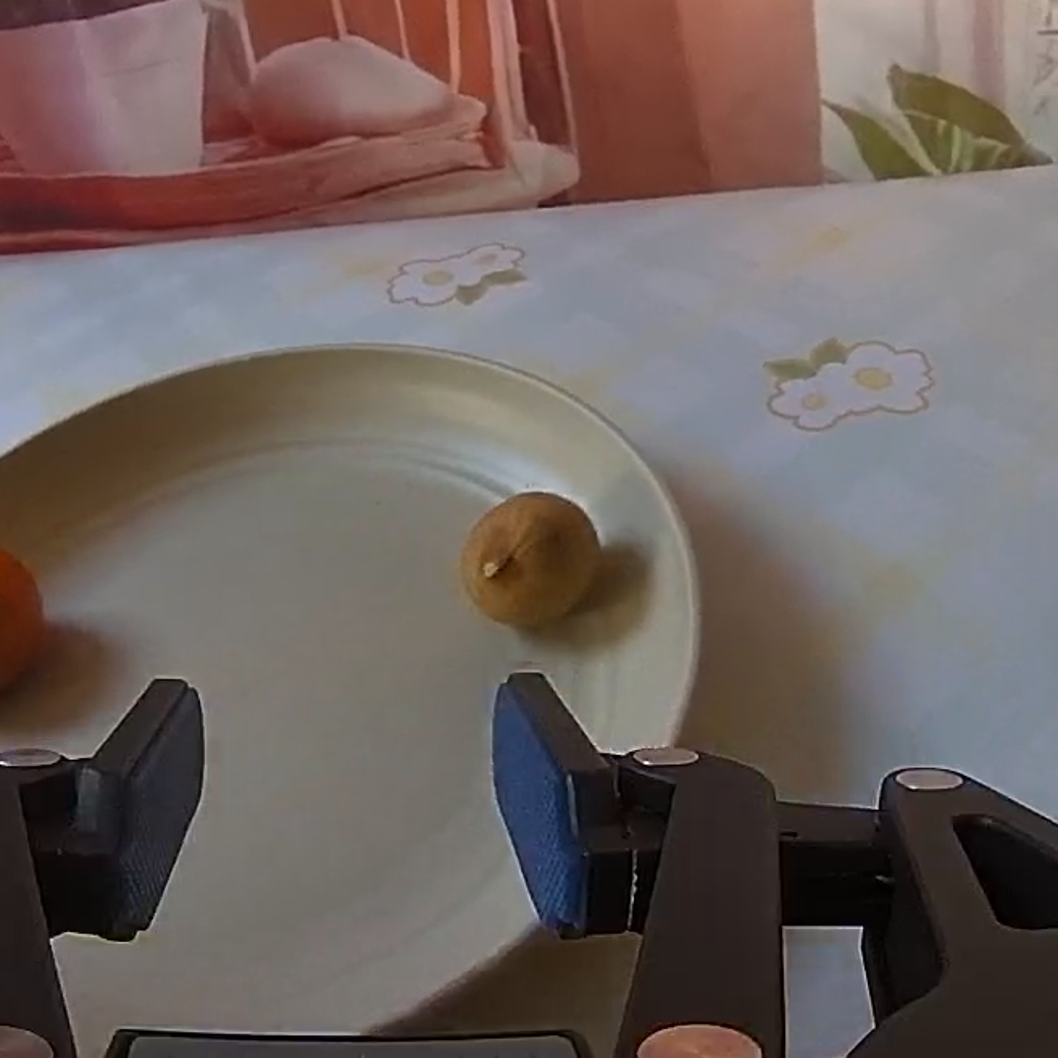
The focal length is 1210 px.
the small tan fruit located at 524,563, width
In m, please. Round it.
0.03 metres.
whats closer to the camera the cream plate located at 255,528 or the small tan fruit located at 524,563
The small tan fruit.
